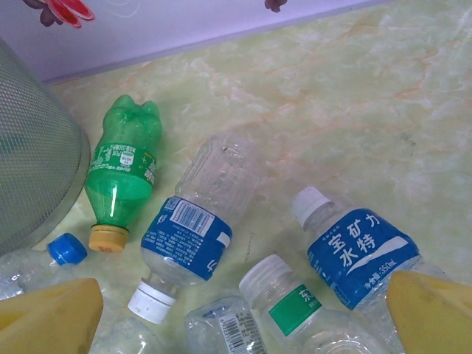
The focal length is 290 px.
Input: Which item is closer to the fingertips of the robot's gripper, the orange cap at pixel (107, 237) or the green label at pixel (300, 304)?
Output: The green label
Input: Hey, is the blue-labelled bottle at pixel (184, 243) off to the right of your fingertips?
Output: No
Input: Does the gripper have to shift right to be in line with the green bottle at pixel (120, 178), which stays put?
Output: No
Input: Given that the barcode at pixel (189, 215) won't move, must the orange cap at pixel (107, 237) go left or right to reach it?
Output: Right
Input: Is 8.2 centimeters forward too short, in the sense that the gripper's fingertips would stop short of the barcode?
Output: Yes
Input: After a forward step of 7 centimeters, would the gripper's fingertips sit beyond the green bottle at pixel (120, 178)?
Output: No
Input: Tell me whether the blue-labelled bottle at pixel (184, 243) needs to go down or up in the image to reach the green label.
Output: Down
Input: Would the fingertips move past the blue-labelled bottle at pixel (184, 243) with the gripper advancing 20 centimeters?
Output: Yes
